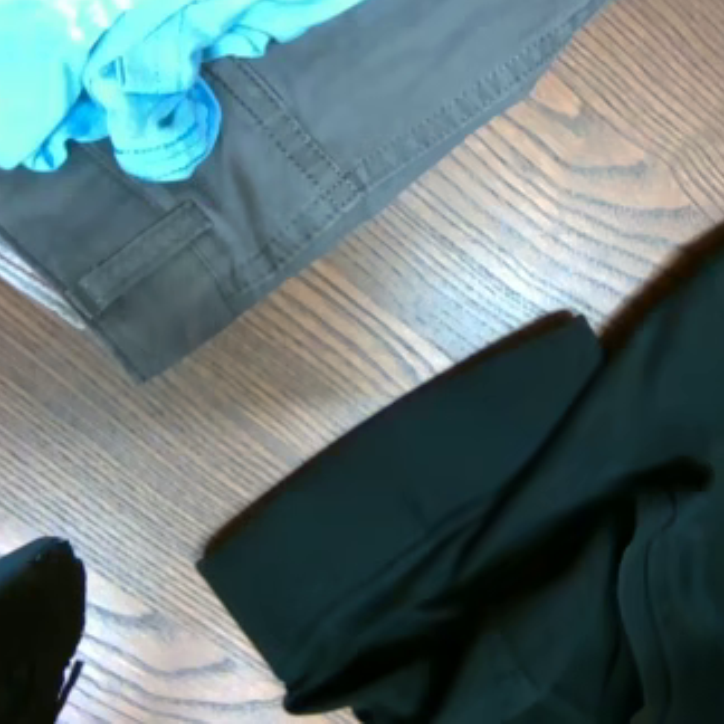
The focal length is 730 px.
The grey garment at <367, 97> sits 7.0 in from the gripper's fingertips.
Relative to the end effector, the cloth at <510, 564> falls on the right.
The forward distance from the fingertips along the gripper's pointing direction to the light blue garment at <34, 27> is 5.7 in.
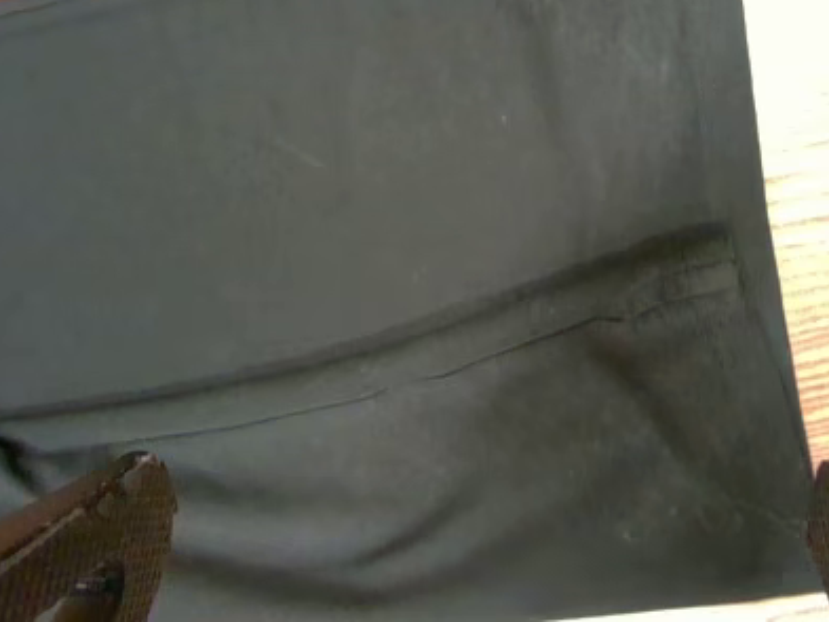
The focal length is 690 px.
The black garment at <292, 197> sits 8.8 in from the gripper's fingertips.
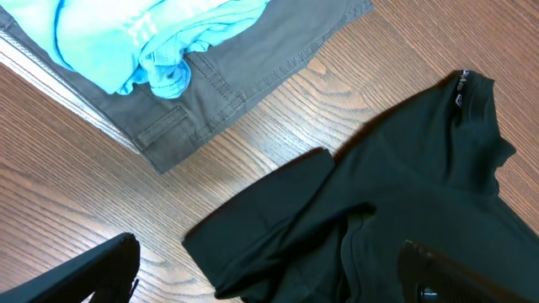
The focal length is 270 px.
The cloth at <300, 241> sits 9.1 in from the gripper's fingertips.
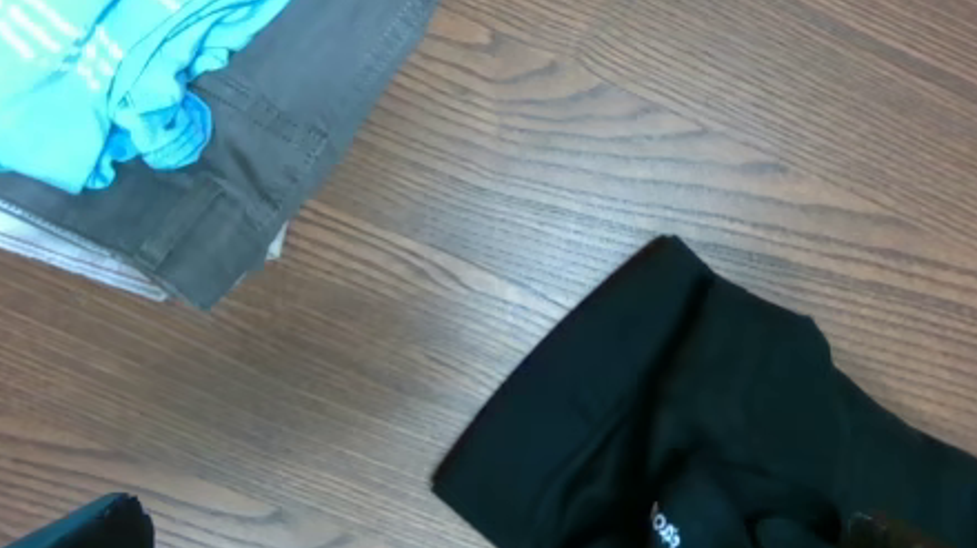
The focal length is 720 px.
The grey garment at <187, 222> sits 9.9 in from the gripper's fingertips.
